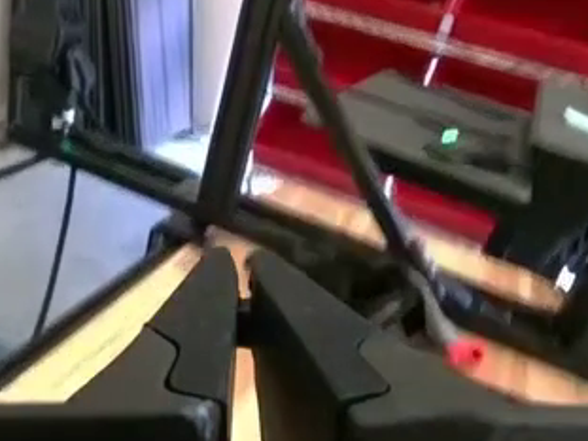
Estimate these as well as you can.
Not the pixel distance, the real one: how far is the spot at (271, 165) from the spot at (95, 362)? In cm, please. 168.3
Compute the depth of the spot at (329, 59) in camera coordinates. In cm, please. 220.2
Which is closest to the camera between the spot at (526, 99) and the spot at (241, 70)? spot at (241, 70)
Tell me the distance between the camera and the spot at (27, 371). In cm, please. 38.6
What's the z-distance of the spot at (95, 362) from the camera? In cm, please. 41.2
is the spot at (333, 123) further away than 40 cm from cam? yes
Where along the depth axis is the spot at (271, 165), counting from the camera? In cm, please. 207.0
